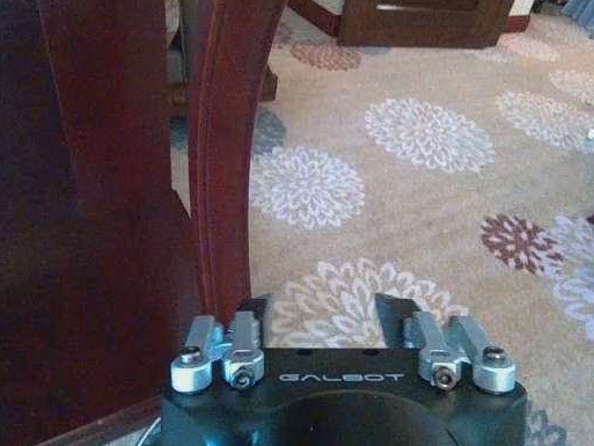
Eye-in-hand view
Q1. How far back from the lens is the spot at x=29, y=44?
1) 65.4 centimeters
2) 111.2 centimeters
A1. 1)

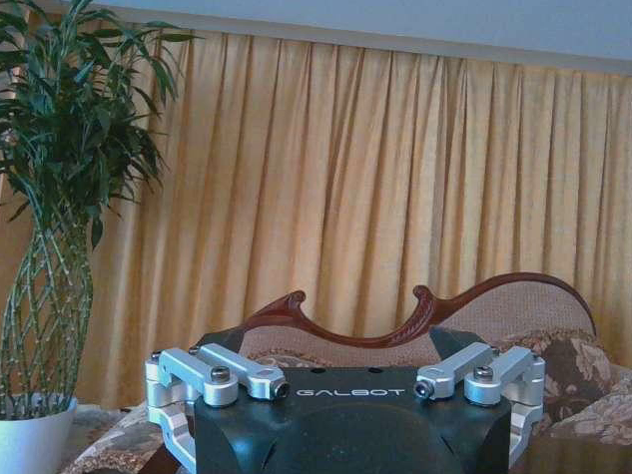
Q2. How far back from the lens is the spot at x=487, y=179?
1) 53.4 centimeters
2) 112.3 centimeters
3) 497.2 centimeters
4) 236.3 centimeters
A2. 4)

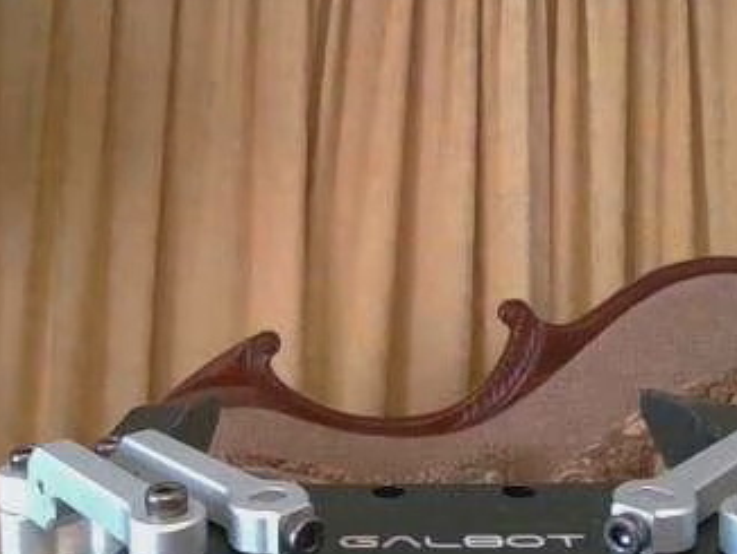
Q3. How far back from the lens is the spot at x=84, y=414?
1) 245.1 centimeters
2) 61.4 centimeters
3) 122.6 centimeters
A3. 1)

